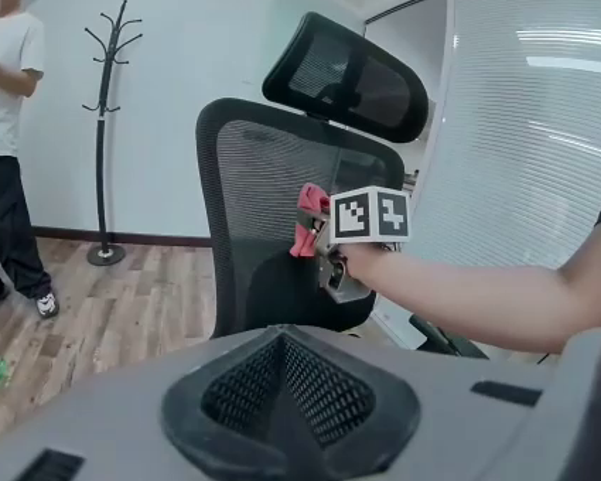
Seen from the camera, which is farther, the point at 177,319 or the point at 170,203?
the point at 170,203

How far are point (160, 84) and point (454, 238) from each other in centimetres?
208.0

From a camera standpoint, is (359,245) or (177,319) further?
(177,319)

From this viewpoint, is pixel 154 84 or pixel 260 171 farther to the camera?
pixel 154 84

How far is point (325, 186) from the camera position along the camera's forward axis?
46.7 cm

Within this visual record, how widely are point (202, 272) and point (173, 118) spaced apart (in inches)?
45.14

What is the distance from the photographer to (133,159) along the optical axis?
121.0 centimetres

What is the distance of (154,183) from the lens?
1.35 metres

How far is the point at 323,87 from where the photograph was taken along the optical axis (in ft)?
1.07

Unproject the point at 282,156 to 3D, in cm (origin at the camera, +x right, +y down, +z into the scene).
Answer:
(-3.4, -16.5, 39.5)

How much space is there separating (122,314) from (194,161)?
44.63 inches

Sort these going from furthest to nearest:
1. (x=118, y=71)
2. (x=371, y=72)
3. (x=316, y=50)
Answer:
1. (x=118, y=71)
2. (x=371, y=72)
3. (x=316, y=50)

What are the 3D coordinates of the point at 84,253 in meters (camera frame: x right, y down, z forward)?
(-1.618, 0.152, 1.149)

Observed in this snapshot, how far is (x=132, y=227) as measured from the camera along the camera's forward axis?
1425mm

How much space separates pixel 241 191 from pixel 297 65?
235 millimetres

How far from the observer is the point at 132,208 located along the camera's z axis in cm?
136.4

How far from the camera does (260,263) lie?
1.374 feet

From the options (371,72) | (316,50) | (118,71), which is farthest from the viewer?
(118,71)

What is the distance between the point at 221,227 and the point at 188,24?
1676 mm

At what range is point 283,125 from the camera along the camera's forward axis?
0.38 metres

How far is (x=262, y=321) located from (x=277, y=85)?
463 millimetres

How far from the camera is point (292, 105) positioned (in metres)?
0.32

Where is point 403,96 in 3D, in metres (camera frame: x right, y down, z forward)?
(0.228, -0.298, 0.375)
